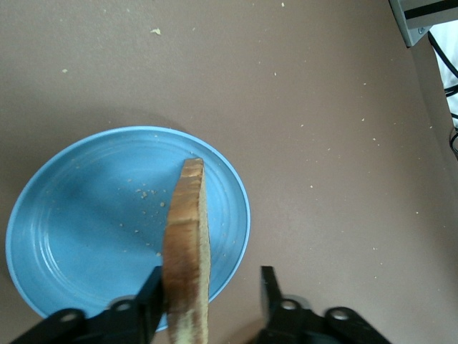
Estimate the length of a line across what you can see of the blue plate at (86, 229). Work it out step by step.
Real span ≈ 19.4 cm
Edge pixels: (5, 234), (248, 204)
Span in the image = √((248 − 5)² + (234 − 204)²) = 245 px
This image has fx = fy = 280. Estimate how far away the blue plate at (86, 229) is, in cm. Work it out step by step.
Depth = focal length × real span / span in the image = 280 × 19.4 / 245 = 22.2 cm
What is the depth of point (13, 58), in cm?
19.3
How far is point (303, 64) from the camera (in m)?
0.29
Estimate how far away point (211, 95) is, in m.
0.26
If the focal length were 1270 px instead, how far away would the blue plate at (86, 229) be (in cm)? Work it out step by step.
Depth = focal length × real span / span in the image = 1270 × 19.4 / 245 = 100.6 cm
